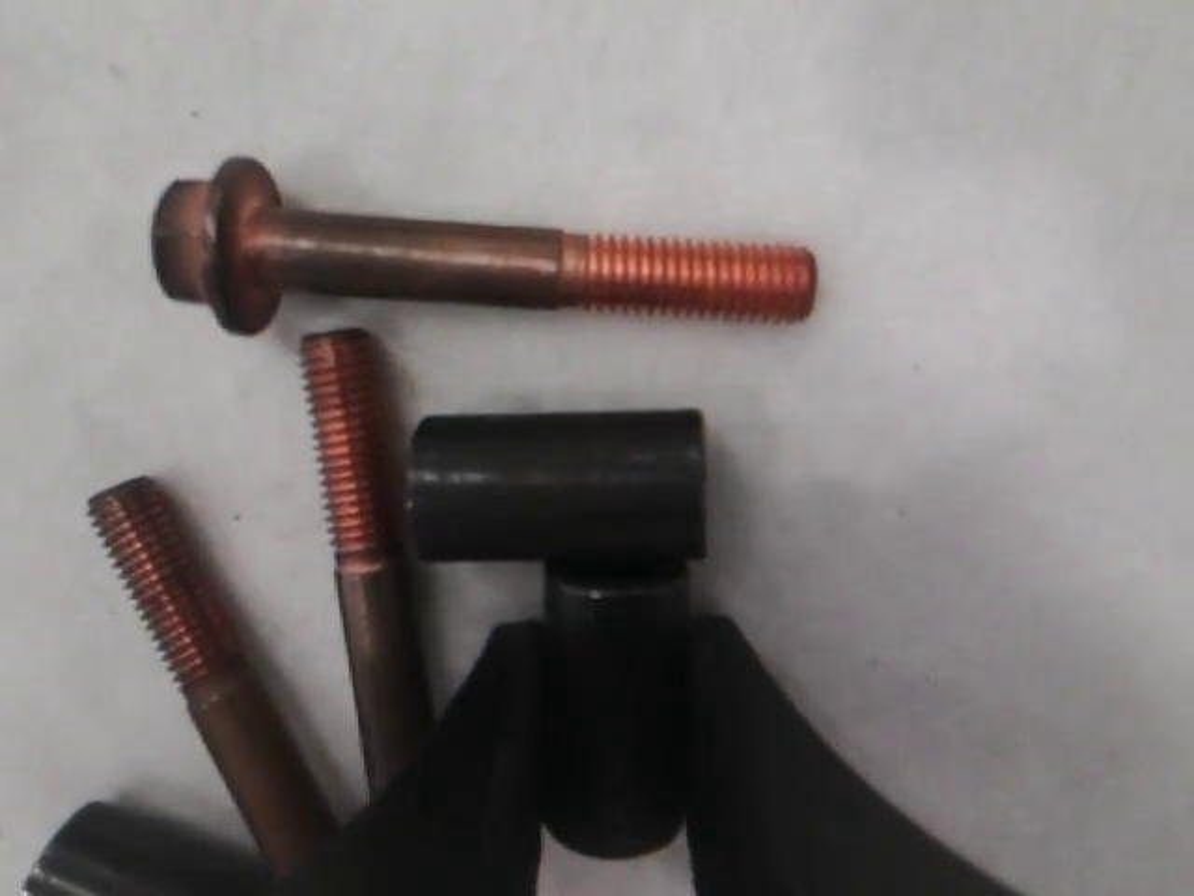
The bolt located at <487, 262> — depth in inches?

4 inches.

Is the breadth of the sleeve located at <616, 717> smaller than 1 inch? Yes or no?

yes

